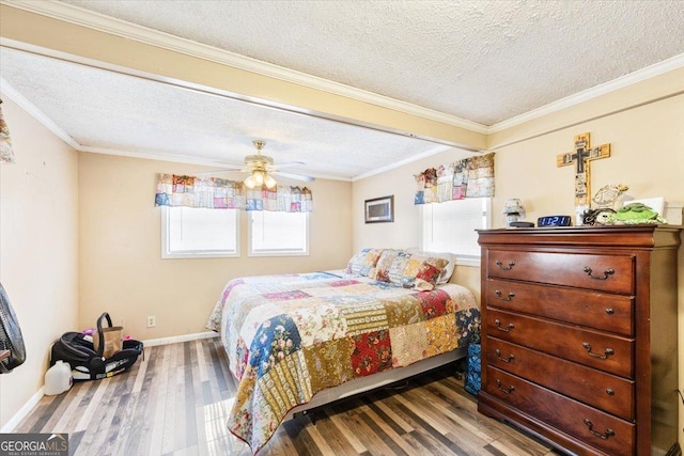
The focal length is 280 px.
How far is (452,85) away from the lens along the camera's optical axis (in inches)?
79.0

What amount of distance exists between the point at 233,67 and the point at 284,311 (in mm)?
1601

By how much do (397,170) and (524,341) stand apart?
2634 millimetres

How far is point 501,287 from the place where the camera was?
6.86ft

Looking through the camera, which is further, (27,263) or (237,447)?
(27,263)

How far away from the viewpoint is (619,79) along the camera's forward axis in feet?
6.23

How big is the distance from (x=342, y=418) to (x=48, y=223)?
3.06 metres

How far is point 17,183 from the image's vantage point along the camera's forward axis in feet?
6.87

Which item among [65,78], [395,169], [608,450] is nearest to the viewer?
[608,450]

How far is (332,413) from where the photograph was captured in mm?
2201

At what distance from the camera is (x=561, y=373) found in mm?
1738

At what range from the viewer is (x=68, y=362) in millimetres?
2578

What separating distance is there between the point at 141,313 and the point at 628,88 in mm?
5039

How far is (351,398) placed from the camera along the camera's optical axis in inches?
88.0

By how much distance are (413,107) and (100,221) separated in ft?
12.0

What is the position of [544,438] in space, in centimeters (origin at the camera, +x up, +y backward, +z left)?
(-133, -179, -128)

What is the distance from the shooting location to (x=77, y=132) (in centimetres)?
283

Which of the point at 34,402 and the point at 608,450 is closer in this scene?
the point at 608,450

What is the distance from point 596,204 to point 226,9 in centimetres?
262

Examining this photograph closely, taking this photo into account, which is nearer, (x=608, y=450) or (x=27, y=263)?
(x=608, y=450)

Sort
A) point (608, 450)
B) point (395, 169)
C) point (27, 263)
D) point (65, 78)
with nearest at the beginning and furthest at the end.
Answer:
point (608, 450) < point (65, 78) < point (27, 263) < point (395, 169)

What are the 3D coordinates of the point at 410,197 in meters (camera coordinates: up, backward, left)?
(0.41, -3.75, -0.91)

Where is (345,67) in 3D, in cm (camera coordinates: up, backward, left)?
(101, -177, -2)
